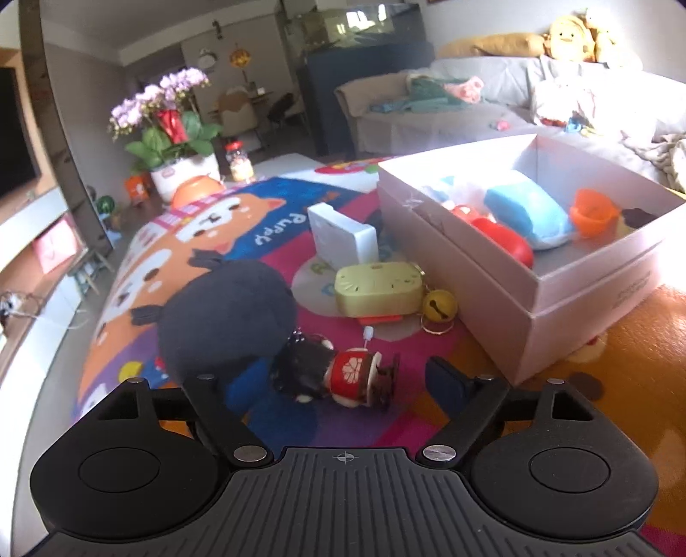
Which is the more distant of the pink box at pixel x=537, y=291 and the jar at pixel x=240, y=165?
The jar

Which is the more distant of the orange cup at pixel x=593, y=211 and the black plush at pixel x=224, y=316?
The orange cup

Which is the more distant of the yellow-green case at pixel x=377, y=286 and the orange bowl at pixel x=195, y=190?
The orange bowl

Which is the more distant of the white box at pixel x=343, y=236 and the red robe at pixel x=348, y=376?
The white box

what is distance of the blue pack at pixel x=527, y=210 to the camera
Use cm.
20.3 centimetres

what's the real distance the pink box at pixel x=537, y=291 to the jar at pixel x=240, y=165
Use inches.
45.7 inches

